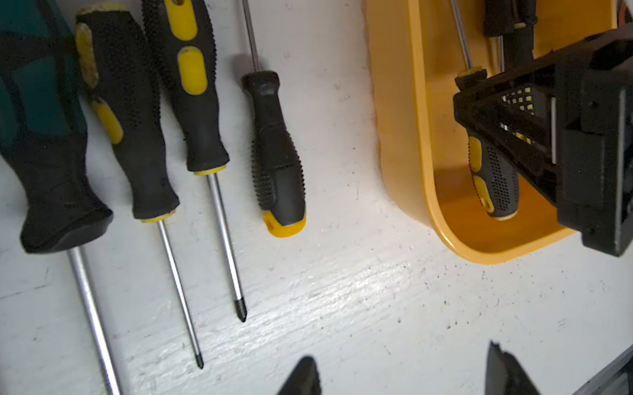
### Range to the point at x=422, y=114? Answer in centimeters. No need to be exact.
Its depth is about 18 centimeters.

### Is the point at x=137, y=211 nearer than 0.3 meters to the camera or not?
Yes

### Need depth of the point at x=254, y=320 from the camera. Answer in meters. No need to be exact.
It's about 0.23 meters away.

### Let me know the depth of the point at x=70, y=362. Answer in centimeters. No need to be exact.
Its depth is about 21 centimeters.

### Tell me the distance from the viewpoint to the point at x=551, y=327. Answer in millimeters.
Somewhere near 327 millimeters.

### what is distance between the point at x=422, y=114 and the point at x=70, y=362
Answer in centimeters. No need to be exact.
~18 centimeters

